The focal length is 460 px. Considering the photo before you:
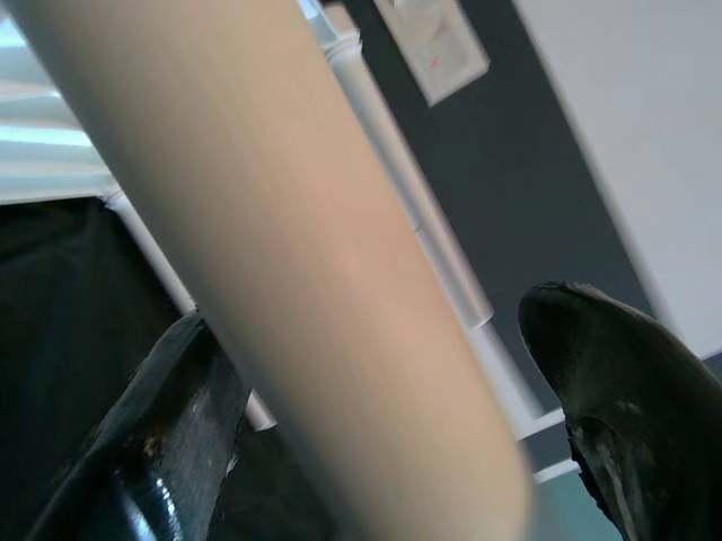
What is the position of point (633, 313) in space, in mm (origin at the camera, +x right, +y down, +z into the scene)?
(44, 8, 74)

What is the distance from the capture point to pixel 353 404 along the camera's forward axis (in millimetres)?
64

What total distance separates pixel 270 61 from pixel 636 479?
0.078 m

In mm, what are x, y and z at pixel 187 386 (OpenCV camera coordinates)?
(-25, 18, 66)

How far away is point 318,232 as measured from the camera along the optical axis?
6.2 cm

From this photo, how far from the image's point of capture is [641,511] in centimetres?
6.4

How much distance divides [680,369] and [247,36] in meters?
0.074

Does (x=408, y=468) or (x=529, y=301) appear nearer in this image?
(x=408, y=468)

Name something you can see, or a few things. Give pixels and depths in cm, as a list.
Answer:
- pale round bar (293, 259): 6.1 cm

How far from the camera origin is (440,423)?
2.67 inches

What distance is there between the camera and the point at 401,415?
0.065 metres

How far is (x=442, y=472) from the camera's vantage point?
6.7 centimetres

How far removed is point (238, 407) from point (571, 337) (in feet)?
0.200

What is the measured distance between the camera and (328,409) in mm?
65

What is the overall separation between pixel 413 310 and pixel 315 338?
0.016m

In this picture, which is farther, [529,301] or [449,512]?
[529,301]

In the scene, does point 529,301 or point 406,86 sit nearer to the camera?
point 529,301

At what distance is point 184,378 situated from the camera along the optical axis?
0.066 m
